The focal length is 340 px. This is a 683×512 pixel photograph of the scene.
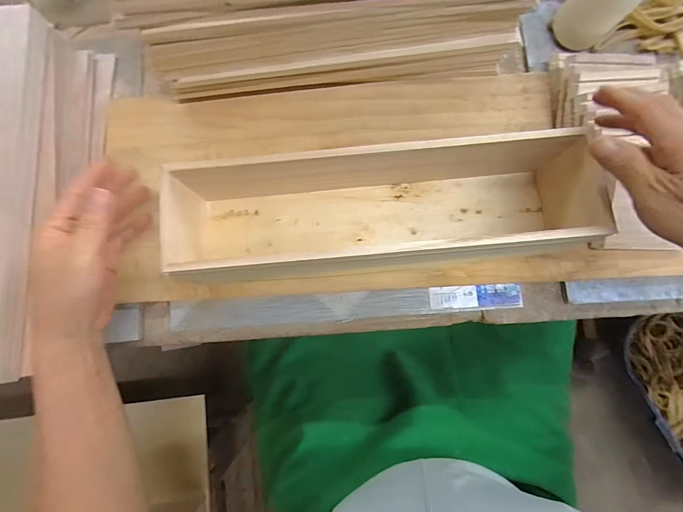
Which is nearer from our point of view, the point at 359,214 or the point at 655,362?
the point at 359,214

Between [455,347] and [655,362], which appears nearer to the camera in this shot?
[455,347]

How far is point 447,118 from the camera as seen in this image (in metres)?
0.42

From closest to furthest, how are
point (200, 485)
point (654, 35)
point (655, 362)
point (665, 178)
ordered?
point (665, 178), point (654, 35), point (200, 485), point (655, 362)

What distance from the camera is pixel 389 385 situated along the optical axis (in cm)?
46.6

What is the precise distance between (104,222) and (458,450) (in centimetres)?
40.9

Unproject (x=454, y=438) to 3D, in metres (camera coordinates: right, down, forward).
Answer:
(0.127, 0.206, 0.384)

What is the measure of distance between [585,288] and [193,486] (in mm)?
661

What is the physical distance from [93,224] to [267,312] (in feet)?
0.61

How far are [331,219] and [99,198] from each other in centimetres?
21.2

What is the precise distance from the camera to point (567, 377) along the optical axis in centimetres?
45.3

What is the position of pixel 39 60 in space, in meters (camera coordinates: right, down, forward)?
(-0.320, -0.207, 0.362)

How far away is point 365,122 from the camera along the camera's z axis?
0.42 metres

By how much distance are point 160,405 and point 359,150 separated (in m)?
0.54

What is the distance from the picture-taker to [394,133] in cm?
41.0

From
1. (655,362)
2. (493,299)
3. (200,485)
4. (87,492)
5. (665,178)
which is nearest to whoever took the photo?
(665,178)

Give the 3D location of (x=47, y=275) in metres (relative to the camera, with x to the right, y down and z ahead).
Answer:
(-0.218, 0.014, 0.253)

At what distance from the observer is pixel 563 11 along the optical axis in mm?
415

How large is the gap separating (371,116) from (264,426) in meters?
0.42

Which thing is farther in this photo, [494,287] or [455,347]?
[455,347]

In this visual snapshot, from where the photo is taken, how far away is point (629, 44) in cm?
43.2

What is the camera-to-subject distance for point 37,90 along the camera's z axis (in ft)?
1.19

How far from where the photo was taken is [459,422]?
0.40 metres
